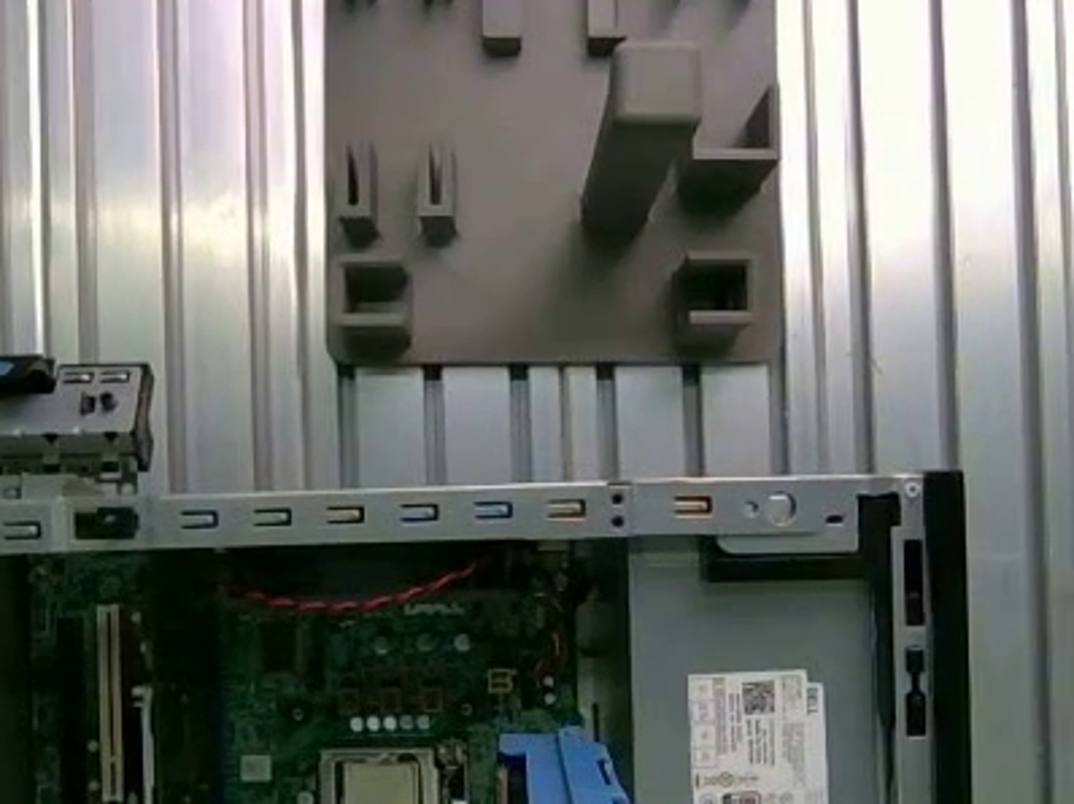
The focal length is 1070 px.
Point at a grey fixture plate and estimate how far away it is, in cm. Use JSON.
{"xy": [557, 122], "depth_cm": 48.3}
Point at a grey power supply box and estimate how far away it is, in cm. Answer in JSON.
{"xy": [759, 783], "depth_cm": 33.4}
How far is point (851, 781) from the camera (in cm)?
33.4
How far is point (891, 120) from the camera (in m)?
0.495
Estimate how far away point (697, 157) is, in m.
0.447
